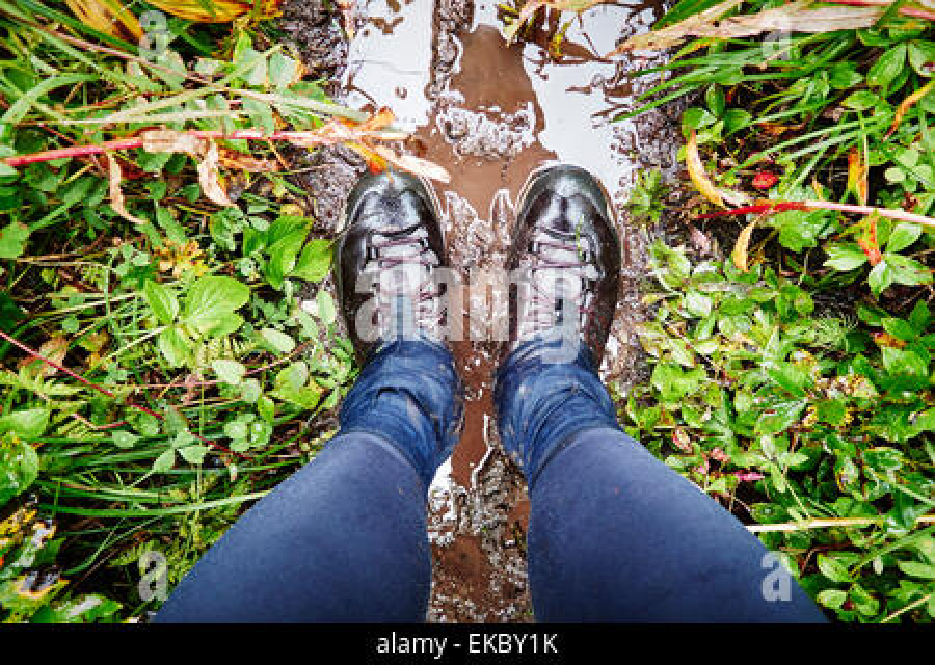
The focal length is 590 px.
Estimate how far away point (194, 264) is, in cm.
57.9
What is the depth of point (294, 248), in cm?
57.4
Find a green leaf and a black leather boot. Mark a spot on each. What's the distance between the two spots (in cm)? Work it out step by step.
Green leaf: at (215, 304), depth ≈ 53.4 cm
Black leather boot: at (564, 260), depth ≈ 63.4 cm
Difference in the image plane ≈ 33.7 cm
Depth difference = 63.4 − 53.4 = 10.0 cm
Total distance = √(difference in the image plane² + depth difference²) = √(33.7² + 10.0²) = 35.2 cm
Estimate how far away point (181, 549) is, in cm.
57.2
